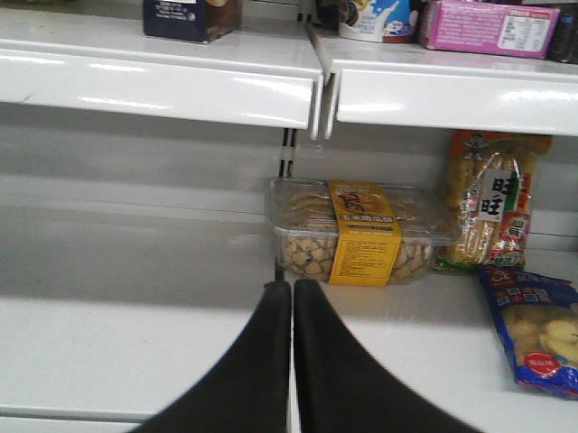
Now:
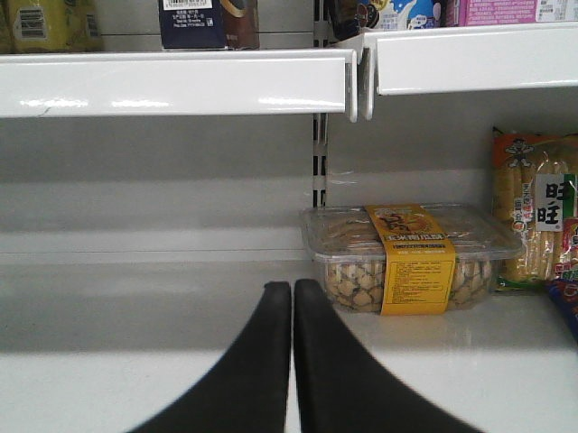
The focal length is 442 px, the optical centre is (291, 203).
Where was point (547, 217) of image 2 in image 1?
[490, 208]
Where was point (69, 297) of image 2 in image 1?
[32, 241]
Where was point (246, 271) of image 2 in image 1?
[208, 230]
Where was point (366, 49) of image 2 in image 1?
[332, 74]
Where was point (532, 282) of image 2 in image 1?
[467, 265]
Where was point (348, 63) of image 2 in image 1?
[315, 83]
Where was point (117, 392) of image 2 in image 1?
[79, 339]
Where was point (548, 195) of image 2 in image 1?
[494, 188]
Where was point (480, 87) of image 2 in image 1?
[428, 125]
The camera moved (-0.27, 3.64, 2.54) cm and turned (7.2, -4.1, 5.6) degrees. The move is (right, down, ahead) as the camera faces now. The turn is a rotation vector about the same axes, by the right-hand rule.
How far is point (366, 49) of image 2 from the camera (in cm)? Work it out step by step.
In image 1: (332, 74)
Lens distortion: small
With the camera's turn undone = (332, 74) rotated by (-7.2, 4.1, -5.6) degrees = (353, 127)
Disparity in y = 127 − 49 = 78 px
Pixels from centre = 127 − 203 = -76 px
Depth = (focal length × move down − pixels from centre × move ahead) ÷ disparity = (442 × 3.64 − (-76) × 2.54) ÷ 78 = (1608.88 − (-193.04)) ÷ 78 = 1801.92 ÷ 78 = 23.1 cm
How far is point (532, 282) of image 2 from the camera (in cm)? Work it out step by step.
In image 1: (467, 265)
Lens distortion: small
With the camera's turn undone = (467, 265) rotated by (-7.2, 4.1, -5.6) degrees = (518, 306)
Disparity in y = 306 − 282 = 24 px
Pixels from centre = 306 − 203 = 103 px
Depth = (focal length × move down − pixels from centre × move ahead) ÷ disparity = (442 × 3.64 − 103 × 2.54) ÷ 24 = (1608.88 − 261.62) ÷ 24 = 1347.26 ÷ 24 = 56.1 cm
